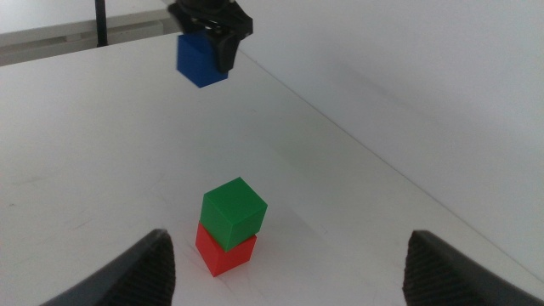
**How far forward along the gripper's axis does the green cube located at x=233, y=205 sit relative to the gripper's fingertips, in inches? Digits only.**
10.3

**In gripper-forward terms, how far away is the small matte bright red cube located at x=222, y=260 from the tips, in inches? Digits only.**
10.8

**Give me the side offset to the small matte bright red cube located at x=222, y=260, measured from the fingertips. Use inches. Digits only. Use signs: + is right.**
-2.6

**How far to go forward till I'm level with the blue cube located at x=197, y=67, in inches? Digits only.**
13.6

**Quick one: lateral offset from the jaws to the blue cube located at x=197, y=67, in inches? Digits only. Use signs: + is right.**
-3.7

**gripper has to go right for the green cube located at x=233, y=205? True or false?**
false

